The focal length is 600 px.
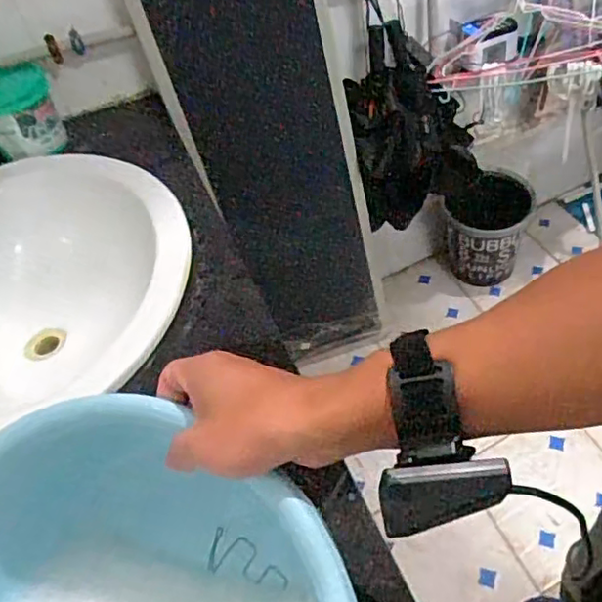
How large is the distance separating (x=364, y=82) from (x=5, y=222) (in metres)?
0.718

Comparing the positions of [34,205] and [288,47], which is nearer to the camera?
[34,205]

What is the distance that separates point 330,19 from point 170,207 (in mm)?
547

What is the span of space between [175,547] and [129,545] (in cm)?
3.6

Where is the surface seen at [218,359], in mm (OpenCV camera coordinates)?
(-48, 33, 383)

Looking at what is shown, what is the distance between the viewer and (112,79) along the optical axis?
3.586ft

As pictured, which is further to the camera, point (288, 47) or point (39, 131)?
point (288, 47)

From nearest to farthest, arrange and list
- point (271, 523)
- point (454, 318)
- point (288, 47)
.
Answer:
point (271, 523) < point (288, 47) < point (454, 318)

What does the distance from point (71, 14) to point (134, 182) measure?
1.000 feet

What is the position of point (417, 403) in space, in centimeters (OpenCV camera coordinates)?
(6.5, 5.4, 32.8)

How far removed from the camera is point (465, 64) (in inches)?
48.69

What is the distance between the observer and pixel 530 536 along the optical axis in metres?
1.223

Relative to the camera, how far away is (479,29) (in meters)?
1.214

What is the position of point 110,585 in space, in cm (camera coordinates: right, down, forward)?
(-13.8, 21.0, 50.3)

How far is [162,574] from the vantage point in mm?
502

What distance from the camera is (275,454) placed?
1.121 feet

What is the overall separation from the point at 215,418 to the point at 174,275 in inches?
20.28

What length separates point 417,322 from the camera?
1.617 metres

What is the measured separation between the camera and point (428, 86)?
124.0 centimetres

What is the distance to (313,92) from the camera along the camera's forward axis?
1.221 metres

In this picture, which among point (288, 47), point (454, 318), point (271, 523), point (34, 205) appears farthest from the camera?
point (454, 318)
